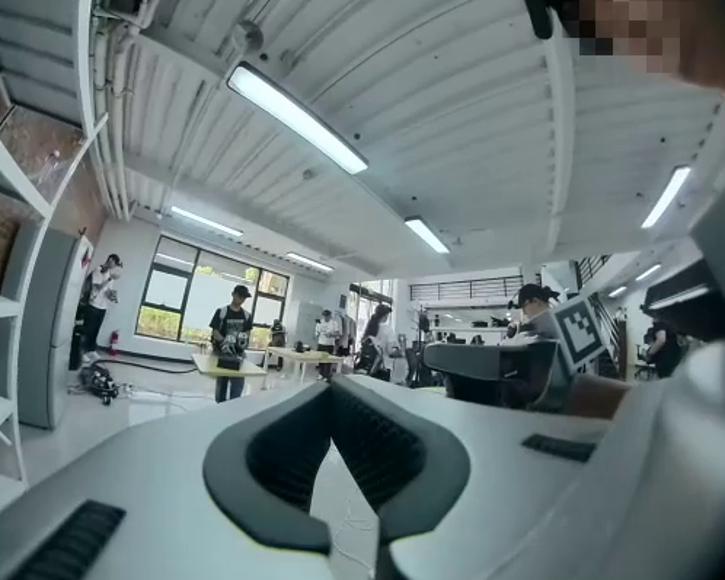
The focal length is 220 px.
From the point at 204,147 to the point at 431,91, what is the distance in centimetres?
222.2

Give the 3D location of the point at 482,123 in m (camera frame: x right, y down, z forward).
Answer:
(1.020, -1.302, 1.423)

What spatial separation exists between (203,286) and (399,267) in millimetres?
4310

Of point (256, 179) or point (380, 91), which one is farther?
point (256, 179)

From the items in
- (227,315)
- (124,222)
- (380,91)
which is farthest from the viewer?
(124,222)

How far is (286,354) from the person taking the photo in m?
3.060

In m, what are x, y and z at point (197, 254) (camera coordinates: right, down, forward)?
(-3.486, -0.721, 3.833)

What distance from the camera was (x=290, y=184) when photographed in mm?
2357

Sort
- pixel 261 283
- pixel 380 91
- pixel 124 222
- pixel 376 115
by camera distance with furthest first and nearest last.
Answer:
pixel 261 283, pixel 124 222, pixel 376 115, pixel 380 91

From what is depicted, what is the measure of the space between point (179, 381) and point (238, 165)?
10.252ft

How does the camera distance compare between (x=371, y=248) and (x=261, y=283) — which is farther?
(x=261, y=283)

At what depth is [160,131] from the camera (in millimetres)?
1318

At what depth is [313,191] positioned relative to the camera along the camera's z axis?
2.514m

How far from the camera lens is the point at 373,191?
7.061 ft

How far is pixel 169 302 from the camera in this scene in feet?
11.005

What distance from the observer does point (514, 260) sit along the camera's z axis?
3.706 m

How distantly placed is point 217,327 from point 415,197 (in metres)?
2.732

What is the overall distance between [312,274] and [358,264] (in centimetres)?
137.9

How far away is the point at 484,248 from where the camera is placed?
3724 mm

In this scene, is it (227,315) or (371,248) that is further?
(371,248)

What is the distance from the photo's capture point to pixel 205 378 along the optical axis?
297.8 cm

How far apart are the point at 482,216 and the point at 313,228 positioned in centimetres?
254.6

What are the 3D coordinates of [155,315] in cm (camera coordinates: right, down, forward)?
(-390.7, 58.2, 310.7)
